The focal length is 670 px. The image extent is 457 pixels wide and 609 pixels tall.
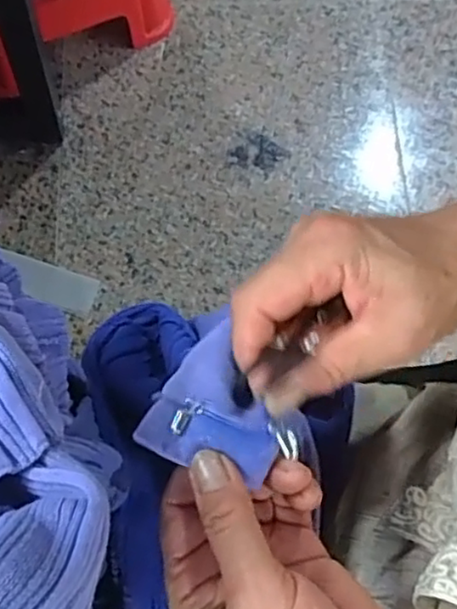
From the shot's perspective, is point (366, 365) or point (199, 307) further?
point (199, 307)

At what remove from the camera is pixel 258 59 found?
1268 millimetres

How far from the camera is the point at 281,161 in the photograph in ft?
3.943

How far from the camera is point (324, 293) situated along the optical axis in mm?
287

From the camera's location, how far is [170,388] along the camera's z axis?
29.7 cm

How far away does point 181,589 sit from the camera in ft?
0.876

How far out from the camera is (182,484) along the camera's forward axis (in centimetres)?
28.4

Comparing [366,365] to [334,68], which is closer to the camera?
[366,365]

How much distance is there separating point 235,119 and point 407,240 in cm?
99.1

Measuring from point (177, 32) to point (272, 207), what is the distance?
0.399 metres

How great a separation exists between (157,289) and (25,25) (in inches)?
17.69

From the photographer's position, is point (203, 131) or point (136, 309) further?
point (203, 131)

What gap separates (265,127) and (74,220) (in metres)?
0.386

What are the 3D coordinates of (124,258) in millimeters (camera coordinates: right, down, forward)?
(-179, -79, 1124)

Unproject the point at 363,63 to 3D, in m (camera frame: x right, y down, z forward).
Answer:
(0.247, -0.452, 1.280)

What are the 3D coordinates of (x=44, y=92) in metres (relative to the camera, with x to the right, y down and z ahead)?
(-0.302, -0.347, 1.067)

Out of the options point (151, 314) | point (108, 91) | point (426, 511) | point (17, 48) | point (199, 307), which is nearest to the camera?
point (426, 511)

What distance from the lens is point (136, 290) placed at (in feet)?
3.635

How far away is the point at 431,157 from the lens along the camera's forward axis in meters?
1.233

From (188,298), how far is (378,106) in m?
0.513

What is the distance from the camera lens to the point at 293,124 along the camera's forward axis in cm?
123.4

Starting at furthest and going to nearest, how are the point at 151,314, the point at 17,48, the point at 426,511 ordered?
the point at 17,48 > the point at 151,314 > the point at 426,511

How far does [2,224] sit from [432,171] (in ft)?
2.497
